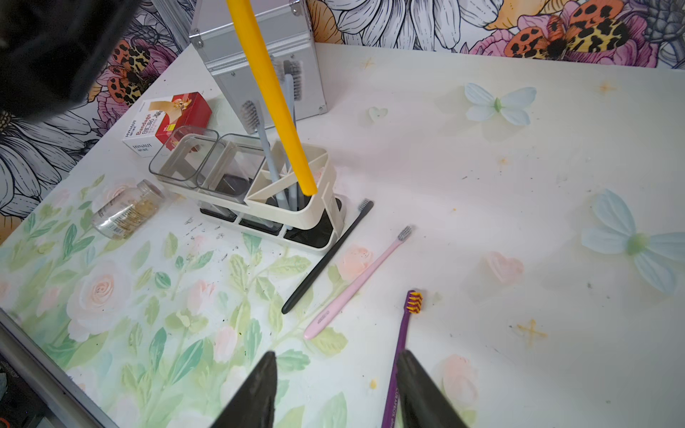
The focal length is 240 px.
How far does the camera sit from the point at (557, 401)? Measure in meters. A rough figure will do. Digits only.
0.23
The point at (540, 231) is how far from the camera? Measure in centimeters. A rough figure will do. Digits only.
29
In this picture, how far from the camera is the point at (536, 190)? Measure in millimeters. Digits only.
318
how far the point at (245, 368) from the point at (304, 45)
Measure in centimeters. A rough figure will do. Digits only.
41
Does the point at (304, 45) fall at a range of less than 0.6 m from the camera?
Yes.
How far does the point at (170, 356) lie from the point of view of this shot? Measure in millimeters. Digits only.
310
